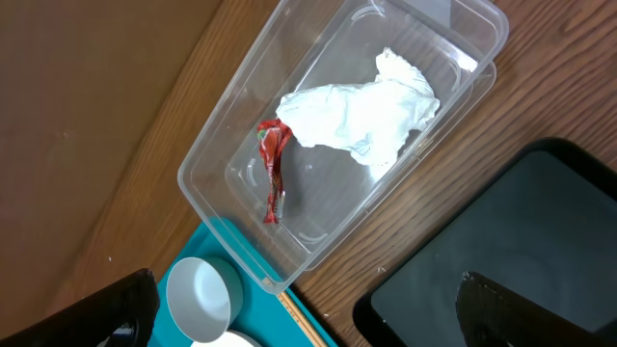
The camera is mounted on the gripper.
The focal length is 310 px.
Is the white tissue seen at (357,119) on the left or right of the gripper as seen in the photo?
I'm going with right.
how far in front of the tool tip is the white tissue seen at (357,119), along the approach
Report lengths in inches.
About 10.2in.
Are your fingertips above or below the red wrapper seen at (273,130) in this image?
The fingertips appear below the red wrapper seen at (273,130) in the image.
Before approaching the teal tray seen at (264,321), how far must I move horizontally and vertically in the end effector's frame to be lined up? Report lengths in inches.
The sideways and vertical offset from the gripper's axis to the teal tray seen at (264,321) is 2.4in to the left and 12.1in down.
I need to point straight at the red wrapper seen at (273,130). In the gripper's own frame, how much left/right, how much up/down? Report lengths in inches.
Move the gripper 1.7in to the left and 1.8in down.
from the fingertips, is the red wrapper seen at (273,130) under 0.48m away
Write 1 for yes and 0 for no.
1
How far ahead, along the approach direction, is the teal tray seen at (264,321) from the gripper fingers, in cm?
Roughly 24.4cm.
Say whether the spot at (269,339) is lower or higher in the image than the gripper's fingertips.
In the image, the spot at (269,339) appears lower than the gripper's fingertips.
